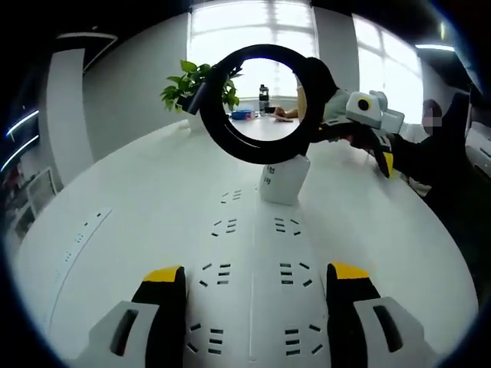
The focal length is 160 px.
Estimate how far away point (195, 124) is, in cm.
65.7
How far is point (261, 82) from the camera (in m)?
1.72
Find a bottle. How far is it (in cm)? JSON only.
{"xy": [263, 92], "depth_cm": 99.0}
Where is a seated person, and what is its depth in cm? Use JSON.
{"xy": [322, 84], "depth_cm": 8.5}
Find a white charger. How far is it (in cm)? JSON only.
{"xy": [284, 181], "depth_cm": 13.9}
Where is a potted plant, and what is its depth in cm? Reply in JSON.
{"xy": [188, 84], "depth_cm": 56.5}
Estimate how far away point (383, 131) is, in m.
0.22
